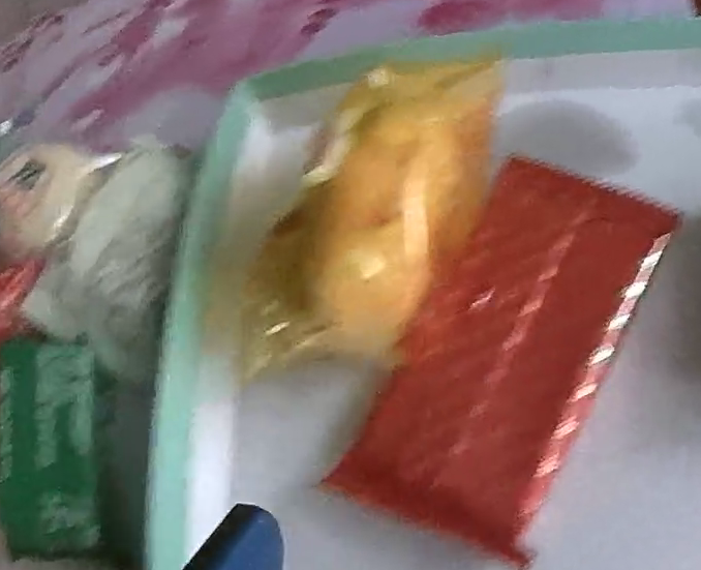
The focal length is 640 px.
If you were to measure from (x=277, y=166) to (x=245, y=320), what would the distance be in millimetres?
83

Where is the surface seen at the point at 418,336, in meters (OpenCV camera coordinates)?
(0.019, 0.015, 0.181)

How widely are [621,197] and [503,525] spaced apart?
4.21 inches

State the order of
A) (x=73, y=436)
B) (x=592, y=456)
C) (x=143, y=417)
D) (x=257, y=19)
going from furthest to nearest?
(x=257, y=19) → (x=143, y=417) → (x=73, y=436) → (x=592, y=456)

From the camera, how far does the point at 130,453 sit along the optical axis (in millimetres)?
217

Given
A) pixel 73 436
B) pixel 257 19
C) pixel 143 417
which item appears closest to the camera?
pixel 73 436

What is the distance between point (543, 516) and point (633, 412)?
39 mm

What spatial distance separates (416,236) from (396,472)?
0.207 feet

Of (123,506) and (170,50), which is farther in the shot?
(170,50)

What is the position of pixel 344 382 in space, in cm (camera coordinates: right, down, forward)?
(-0.2, 3.0, 19.6)

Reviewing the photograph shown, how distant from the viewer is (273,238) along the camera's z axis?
0.173 metres

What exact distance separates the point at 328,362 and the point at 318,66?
0.108 m

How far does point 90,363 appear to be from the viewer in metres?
0.206

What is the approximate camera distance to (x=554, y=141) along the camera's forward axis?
21.1 centimetres

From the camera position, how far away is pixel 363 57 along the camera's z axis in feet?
0.731

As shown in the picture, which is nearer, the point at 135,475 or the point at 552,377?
the point at 552,377

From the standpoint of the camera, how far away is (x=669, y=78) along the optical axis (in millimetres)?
205

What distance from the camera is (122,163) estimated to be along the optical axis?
0.780 ft

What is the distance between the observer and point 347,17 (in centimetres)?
28.1

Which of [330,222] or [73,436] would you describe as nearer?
[330,222]

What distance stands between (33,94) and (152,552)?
0.311 meters

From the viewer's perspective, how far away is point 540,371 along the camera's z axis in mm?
165

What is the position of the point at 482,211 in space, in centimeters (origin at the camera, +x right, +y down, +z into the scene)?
(4.1, -2.3, 19.7)
